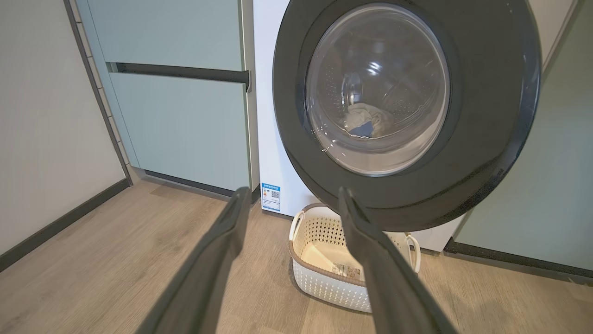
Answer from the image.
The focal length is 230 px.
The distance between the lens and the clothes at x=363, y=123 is fifty-six centimetres.
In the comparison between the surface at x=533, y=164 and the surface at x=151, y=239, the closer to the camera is the surface at x=533, y=164.
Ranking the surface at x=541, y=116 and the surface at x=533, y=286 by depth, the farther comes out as the surface at x=533, y=286.
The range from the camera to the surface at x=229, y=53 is fifty-six centimetres.
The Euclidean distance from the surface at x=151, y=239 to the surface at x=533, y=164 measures one hundred five centimetres.
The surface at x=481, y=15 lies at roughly twenty-three centimetres from the camera.
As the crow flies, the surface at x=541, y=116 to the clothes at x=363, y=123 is thirty-five centimetres.
